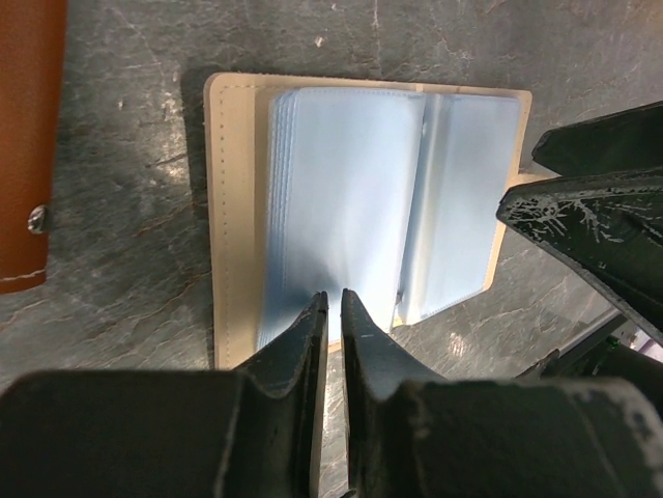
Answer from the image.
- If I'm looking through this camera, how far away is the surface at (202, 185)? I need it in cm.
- Approximately 11.5cm
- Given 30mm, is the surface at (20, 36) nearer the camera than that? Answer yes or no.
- No
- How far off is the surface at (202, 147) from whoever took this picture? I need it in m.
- Approximately 0.111m
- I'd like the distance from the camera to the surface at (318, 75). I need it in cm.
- Approximately 12.5cm
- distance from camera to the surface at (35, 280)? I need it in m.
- Approximately 0.088m
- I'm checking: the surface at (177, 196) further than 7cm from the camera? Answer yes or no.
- Yes
